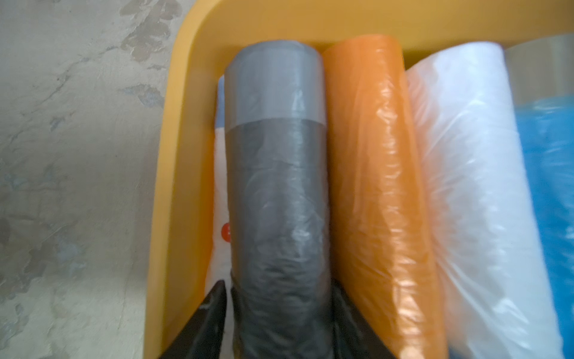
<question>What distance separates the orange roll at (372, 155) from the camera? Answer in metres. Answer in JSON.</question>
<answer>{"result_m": 0.081}</answer>
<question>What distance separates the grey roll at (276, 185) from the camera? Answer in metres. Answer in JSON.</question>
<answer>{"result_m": 0.074}</answer>
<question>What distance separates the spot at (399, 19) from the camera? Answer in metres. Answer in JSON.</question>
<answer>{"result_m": 0.112}</answer>
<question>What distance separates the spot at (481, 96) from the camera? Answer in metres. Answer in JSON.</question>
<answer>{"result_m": 0.086}</answer>
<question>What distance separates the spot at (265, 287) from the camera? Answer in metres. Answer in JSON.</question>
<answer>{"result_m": 0.072}</answer>
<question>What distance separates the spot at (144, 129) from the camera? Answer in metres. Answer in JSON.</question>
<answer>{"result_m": 0.158}</answer>
